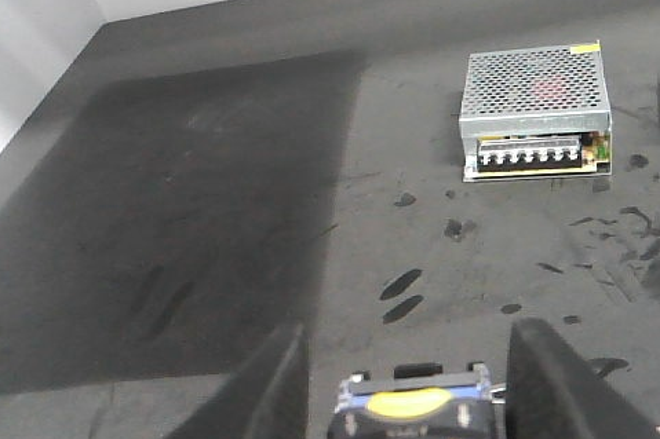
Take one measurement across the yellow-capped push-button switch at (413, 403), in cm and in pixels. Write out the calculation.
Physical span ≈ 1.3 cm
Edge pixels: (367, 408), (446, 400)
Span in the image = √((446 - 367)² + (408 - 400)²) = 79 px
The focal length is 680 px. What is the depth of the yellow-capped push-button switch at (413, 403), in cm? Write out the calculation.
Distance from the camera = focal length × physical span / span in the image = 680 × 1.3 / 79 = 11.2 cm
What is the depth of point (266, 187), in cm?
50.4
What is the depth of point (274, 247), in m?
0.44
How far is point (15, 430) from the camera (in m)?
0.35
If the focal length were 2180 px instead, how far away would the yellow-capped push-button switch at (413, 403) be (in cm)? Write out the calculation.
Distance from the camera = focal length × physical span / span in the image = 2180 × 1.3 / 79 = 35.9 cm
